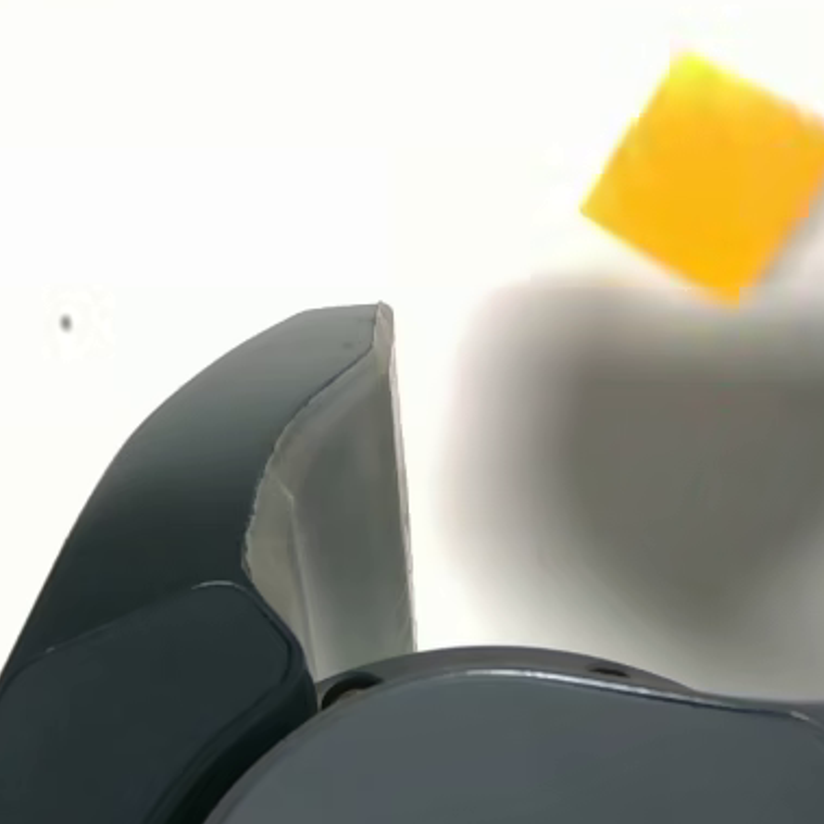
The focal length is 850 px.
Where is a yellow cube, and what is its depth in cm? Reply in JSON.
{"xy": [714, 177], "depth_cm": 17.6}
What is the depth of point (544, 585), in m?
0.26
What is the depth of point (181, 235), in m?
0.26
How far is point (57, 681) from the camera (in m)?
0.07
